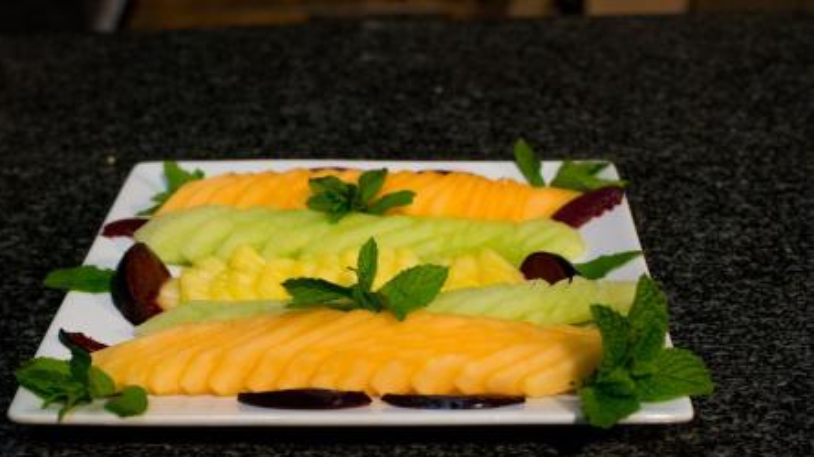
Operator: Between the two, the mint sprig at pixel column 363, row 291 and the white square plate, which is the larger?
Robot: white square plate
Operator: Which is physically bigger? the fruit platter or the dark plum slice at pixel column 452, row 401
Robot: fruit platter
